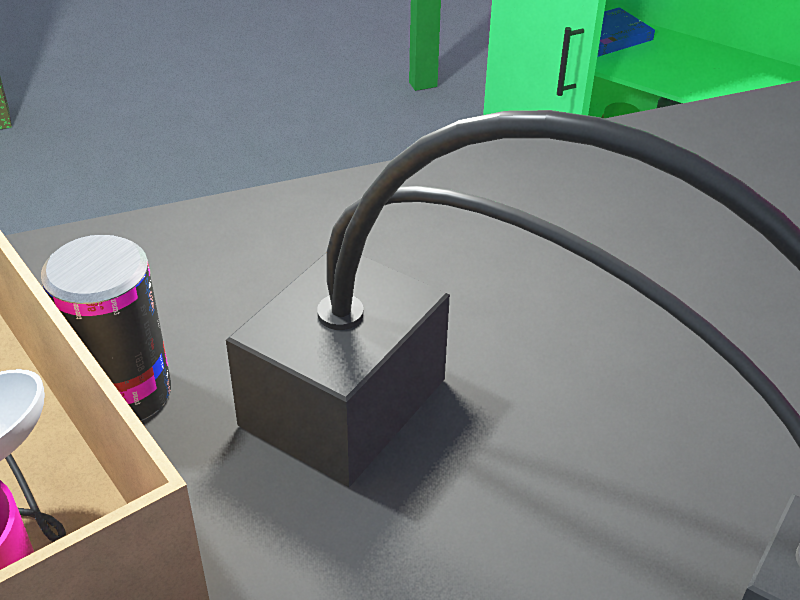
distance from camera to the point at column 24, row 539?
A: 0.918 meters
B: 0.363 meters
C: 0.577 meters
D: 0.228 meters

C

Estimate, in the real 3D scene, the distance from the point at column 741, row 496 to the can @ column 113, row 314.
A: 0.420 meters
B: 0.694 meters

A

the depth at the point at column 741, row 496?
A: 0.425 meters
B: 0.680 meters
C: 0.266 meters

B

